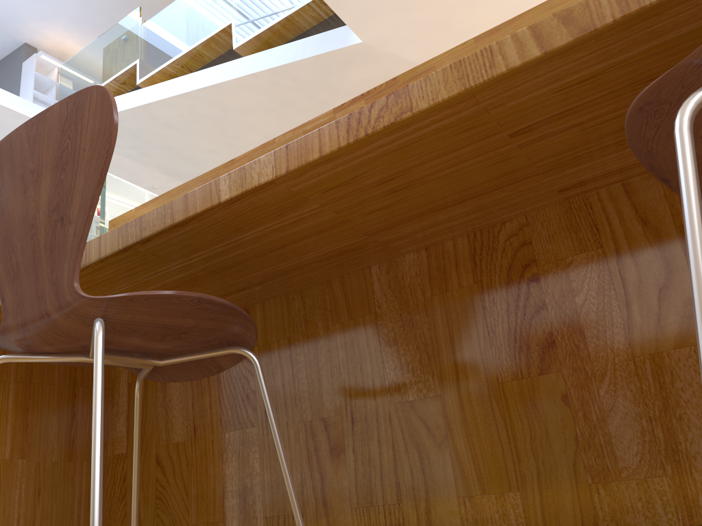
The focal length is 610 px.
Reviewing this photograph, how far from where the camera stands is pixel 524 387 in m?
1.08

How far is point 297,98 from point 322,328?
205 inches

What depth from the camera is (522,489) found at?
105 cm

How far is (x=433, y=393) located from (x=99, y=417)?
25.9 inches

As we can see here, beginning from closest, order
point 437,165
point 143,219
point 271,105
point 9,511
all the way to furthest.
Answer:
point 437,165 → point 143,219 → point 9,511 → point 271,105

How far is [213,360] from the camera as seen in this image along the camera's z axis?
106 cm

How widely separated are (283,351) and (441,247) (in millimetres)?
448

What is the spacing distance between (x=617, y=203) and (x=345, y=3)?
158 inches

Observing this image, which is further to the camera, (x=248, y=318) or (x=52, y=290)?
(x=248, y=318)

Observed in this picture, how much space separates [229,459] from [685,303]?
1020mm

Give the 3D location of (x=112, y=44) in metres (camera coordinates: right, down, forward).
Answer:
(-2.90, -2.66, 7.40)

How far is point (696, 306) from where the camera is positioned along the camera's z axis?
15.3 inches

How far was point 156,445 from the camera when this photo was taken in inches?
62.1

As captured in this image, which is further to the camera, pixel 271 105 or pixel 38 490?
pixel 271 105

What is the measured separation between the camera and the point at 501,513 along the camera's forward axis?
1056 mm

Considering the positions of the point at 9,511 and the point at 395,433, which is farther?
the point at 9,511

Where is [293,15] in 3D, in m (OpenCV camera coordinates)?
(-0.54, -2.32, 5.70)

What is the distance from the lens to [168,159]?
8.35m

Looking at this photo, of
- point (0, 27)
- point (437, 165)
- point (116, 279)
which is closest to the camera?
point (437, 165)

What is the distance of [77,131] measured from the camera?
0.85 metres

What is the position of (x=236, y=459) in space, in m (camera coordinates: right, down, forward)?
(-0.27, 0.46, 1.42)

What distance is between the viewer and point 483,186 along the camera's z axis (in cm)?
102

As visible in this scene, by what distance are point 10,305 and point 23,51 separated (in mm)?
10278
